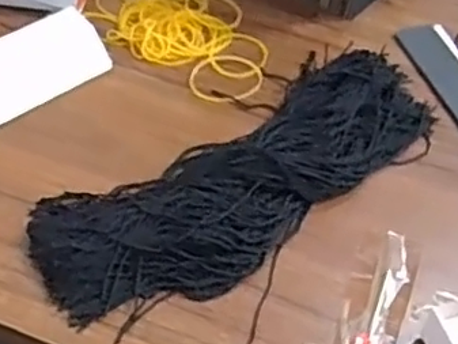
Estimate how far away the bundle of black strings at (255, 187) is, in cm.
48.5
